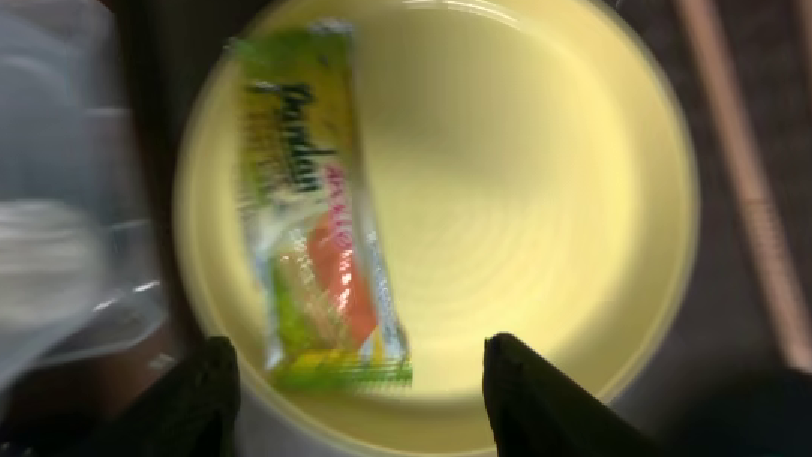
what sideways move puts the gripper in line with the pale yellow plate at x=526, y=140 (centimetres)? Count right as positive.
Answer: +6.6
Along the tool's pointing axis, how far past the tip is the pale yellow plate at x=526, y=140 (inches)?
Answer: 4.1
